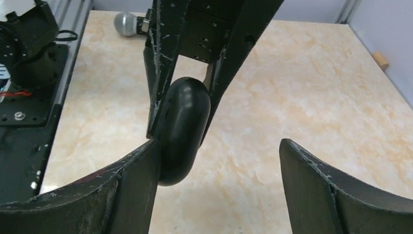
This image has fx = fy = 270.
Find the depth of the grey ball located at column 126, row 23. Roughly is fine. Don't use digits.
fifty-eight centimetres
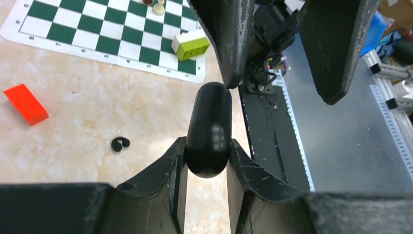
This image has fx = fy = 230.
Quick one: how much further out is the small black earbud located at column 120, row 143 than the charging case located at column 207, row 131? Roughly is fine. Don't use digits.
twenty-three centimetres
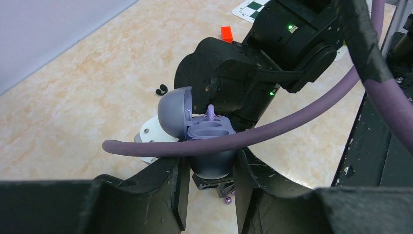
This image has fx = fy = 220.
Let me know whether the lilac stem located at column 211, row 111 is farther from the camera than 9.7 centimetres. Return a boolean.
true
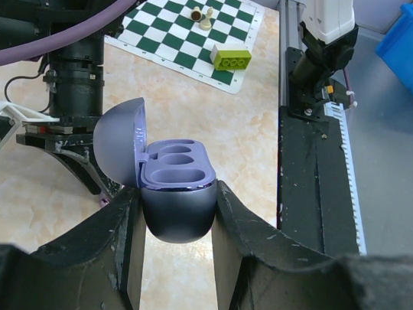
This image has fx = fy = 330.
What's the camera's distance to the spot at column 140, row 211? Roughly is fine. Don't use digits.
thirteen centimetres
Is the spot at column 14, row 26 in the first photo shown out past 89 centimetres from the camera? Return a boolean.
false
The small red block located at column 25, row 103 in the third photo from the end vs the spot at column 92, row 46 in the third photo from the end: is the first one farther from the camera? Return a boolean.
false
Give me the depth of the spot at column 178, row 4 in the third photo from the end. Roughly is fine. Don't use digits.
fifty-two centimetres
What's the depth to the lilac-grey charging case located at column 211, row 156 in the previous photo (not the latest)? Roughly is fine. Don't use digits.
eleven centimetres
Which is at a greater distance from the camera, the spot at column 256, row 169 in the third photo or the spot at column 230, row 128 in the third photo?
the spot at column 230, row 128 in the third photo
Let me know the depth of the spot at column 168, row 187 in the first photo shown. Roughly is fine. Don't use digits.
forty-one centimetres
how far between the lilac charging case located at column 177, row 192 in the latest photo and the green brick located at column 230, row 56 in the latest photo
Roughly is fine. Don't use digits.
fifty-three centimetres
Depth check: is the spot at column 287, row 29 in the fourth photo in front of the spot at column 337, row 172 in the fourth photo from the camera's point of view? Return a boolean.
false
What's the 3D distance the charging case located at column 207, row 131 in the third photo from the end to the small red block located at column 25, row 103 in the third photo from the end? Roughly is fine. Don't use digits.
thirty centimetres
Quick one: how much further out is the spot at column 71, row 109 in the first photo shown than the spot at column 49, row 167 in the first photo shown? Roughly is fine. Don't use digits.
seven centimetres
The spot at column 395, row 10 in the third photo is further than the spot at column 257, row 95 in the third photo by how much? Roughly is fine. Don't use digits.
thirty-nine centimetres
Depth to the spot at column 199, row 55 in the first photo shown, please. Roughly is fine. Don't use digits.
twenty-two centimetres
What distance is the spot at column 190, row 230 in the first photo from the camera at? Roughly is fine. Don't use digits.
thirty-seven centimetres
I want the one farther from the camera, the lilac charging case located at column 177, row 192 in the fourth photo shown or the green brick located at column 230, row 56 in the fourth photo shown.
the green brick
